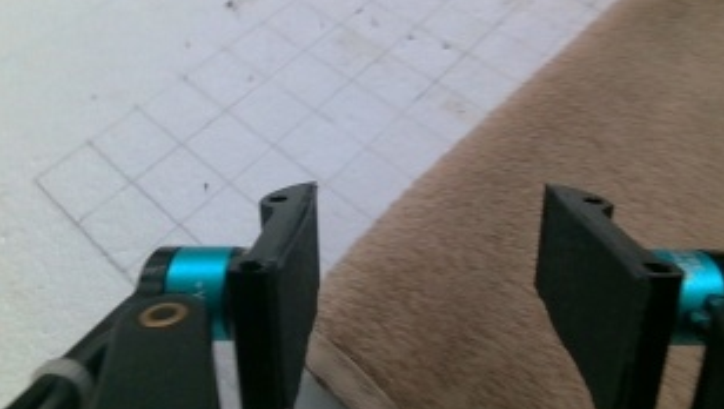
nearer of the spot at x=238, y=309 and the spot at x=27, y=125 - The spot at x=238, y=309.
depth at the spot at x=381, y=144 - 170 millimeters.
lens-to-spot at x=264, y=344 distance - 74 millimeters.
